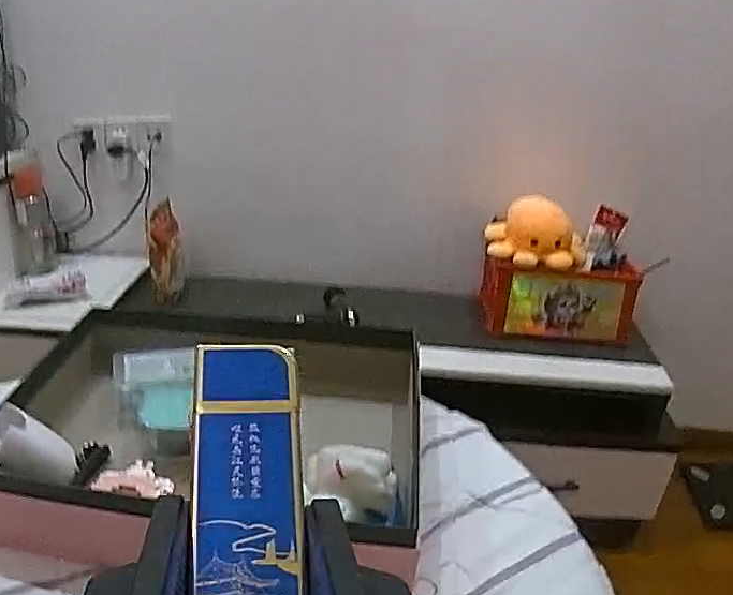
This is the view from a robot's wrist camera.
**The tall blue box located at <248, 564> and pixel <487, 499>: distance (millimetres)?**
approximately 356 millimetres

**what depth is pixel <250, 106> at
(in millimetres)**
approximately 1423 millimetres

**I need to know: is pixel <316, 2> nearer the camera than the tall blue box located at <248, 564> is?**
nope

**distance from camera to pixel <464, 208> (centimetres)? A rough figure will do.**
approximately 150 centimetres

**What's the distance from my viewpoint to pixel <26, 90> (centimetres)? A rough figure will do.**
approximately 141 centimetres

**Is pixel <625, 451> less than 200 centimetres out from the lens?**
yep

